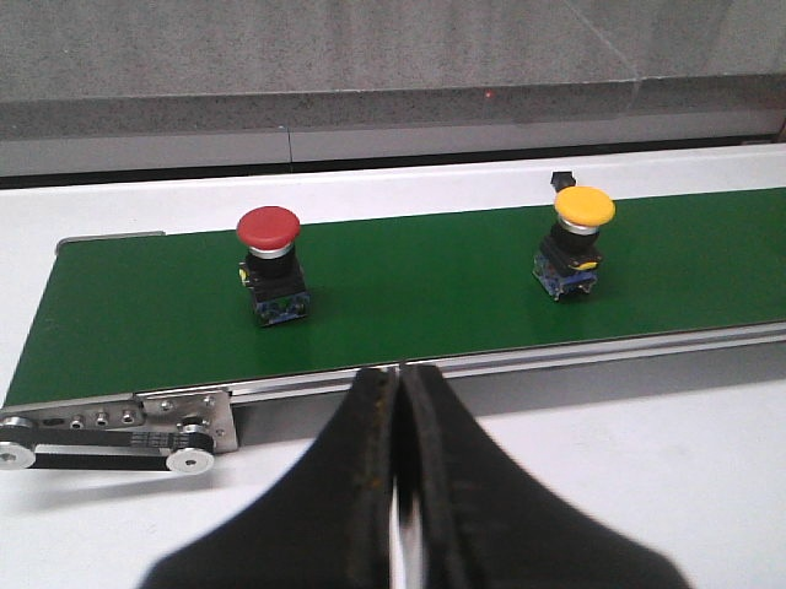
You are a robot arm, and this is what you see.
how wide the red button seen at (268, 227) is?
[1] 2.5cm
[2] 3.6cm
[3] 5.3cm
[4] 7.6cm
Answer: [2] 3.6cm
